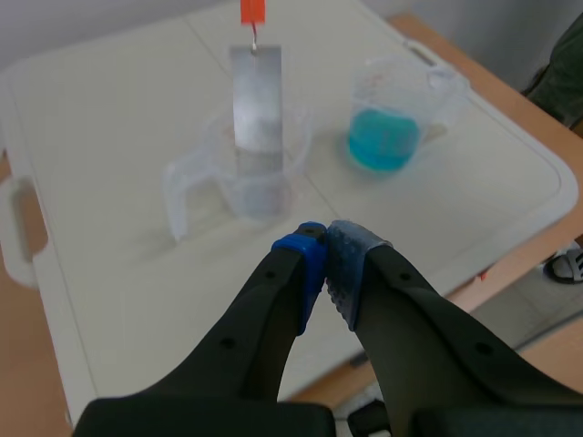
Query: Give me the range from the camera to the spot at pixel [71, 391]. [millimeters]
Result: 270 millimetres
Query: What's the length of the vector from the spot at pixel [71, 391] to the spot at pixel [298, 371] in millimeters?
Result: 174 millimetres
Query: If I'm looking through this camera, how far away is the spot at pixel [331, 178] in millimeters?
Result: 394 millimetres
